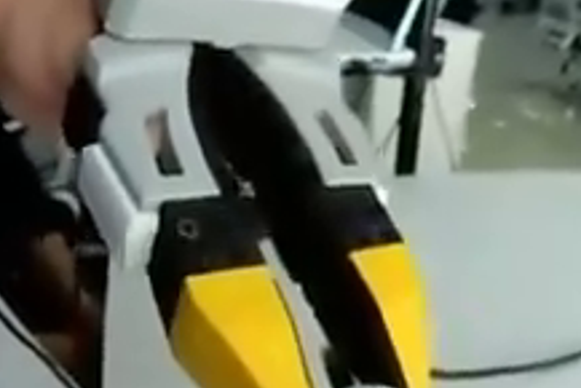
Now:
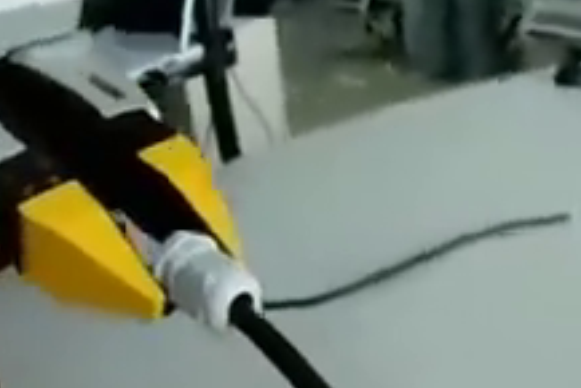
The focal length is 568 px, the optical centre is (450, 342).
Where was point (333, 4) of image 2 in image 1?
[537, 34]
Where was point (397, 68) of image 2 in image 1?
[578, 114]
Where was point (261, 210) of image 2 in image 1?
[426, 237]
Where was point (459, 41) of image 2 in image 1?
out of view
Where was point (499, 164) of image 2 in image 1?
out of view
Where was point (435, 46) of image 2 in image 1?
out of view
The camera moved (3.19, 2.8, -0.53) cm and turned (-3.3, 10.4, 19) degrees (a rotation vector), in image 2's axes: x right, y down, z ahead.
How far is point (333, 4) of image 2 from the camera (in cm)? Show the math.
Same point in image 1: (537, 34)
Lens distortion: too large to triangulate
Depth by eye ≈ 433.8 cm
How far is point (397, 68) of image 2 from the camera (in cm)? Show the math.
Same point in image 1: (578, 114)
Lens distortion: too large to triangulate
Depth by eye ≈ 377.6 cm
